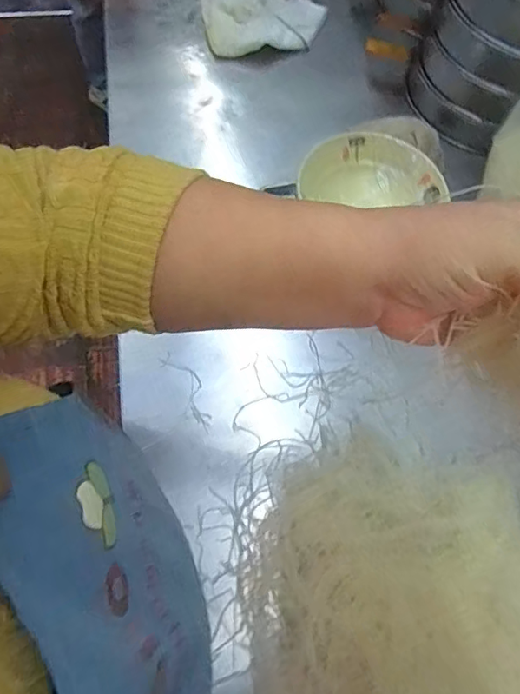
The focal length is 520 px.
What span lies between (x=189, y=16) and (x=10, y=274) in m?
0.770

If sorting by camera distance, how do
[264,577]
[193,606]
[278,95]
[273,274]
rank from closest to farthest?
[273,274] < [193,606] < [264,577] < [278,95]

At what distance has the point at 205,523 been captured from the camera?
56.6cm

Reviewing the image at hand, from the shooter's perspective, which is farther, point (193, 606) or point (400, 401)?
point (400, 401)

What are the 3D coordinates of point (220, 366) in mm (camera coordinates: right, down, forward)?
(-46, 17, 617)

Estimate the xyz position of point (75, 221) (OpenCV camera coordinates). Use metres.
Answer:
(-0.096, -0.066, 0.261)

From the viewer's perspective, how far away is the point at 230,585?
549 mm

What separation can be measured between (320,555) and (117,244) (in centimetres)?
36.7

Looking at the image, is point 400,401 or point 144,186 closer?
point 144,186

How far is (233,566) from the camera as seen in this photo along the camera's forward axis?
55.4 centimetres

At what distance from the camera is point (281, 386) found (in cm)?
61.8

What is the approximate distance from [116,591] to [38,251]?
0.528 feet

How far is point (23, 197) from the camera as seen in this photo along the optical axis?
0.847ft

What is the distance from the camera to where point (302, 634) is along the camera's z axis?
19.52 inches

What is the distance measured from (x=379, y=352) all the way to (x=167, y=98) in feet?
1.689

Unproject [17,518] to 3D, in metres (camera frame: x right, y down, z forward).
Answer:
(-0.092, 0.061, 0.212)

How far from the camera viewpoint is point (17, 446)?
22.3 centimetres

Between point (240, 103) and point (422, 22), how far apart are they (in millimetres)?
314

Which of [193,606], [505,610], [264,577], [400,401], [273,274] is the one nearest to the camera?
[273,274]

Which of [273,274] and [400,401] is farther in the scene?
[400,401]

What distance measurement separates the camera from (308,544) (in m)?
0.525

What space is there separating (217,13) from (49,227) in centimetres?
73.3

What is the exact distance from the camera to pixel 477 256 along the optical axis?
0.211 m
